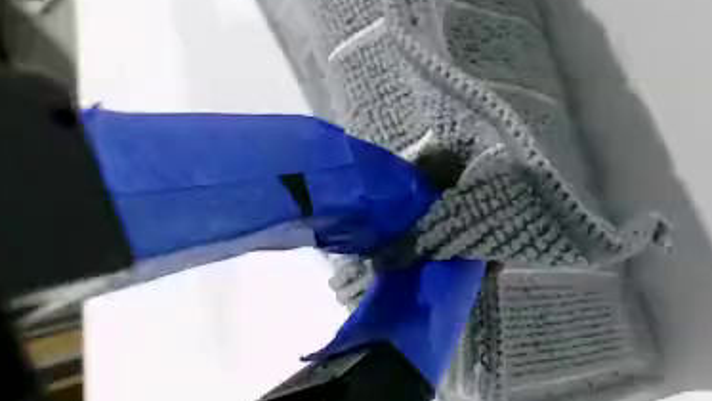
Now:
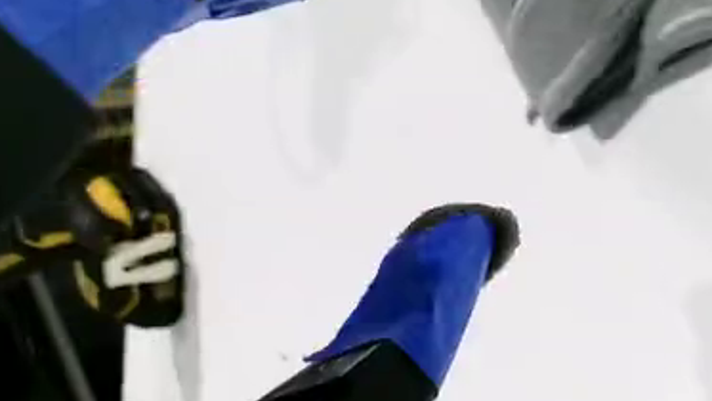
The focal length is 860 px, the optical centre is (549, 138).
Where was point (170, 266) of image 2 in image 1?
out of view
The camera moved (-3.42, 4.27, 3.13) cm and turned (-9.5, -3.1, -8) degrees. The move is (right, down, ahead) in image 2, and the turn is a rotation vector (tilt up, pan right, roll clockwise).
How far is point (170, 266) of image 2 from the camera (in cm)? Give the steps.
Match in image 1: out of view, so can't triangulate
Depth by eye: about 67.7 cm
